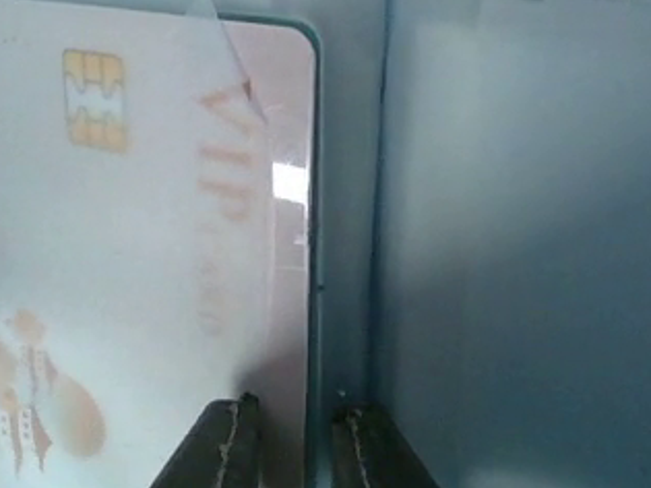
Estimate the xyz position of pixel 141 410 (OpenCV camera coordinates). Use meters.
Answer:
(-0.023, 0.021, 0.103)

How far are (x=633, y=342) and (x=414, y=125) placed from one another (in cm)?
2.9

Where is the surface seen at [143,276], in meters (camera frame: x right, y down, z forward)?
(-0.021, 0.004, 0.095)

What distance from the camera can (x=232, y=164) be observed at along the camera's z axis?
0.084 m

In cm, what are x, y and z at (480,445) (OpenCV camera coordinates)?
(1.7, 2.1, 9.1)

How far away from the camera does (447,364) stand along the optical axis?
0.291 feet

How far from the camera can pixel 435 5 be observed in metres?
0.075

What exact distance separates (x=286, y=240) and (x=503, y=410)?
2.9 cm

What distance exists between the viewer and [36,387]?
109 mm

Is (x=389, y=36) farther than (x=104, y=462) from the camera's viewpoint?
No

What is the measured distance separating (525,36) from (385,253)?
2.7 centimetres

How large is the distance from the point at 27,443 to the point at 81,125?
0.161 feet

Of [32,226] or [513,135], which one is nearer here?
[513,135]

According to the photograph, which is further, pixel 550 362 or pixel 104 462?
pixel 104 462

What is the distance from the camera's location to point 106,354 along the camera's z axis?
0.334 feet

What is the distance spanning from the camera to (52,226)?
0.322 ft

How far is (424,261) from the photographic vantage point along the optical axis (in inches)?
3.36

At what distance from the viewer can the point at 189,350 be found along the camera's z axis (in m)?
0.096

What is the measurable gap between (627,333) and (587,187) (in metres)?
0.015

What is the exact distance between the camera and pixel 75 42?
0.087m
